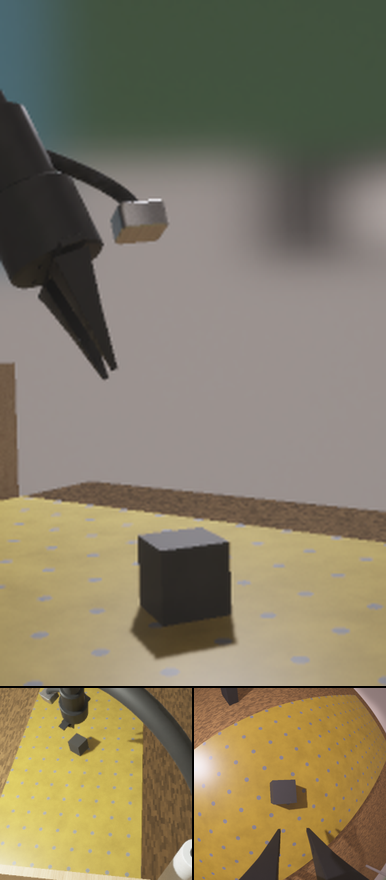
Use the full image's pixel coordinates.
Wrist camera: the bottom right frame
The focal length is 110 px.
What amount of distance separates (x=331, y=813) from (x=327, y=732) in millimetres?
298

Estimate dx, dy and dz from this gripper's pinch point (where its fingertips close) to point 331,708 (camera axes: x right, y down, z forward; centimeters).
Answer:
(20.5, -41.8, 29.9)

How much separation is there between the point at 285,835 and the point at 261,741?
0.941 feet

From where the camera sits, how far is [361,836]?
1.620 metres

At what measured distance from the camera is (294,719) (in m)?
0.341

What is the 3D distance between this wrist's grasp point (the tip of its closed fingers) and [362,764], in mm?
473

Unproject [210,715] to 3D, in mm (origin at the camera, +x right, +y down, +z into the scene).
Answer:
(-1134, -1007, 1053)

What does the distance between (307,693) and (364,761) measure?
2028mm

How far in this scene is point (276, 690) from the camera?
1.406 meters

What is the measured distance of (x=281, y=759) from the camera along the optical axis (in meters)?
0.311

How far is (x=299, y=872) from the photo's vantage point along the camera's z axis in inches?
47.65

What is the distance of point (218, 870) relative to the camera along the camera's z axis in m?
0.212

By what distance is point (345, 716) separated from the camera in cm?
43.8

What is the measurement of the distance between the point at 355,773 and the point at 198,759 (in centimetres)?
57.3

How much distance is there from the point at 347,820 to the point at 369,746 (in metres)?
0.427

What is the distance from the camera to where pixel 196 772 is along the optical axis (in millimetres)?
231

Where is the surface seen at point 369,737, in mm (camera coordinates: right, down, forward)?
(475, -270, 486)

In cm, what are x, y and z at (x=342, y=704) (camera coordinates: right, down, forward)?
(30.5, -44.2, 45.2)

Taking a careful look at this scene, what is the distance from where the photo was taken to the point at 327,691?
1808 millimetres

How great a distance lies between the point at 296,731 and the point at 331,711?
0.812ft
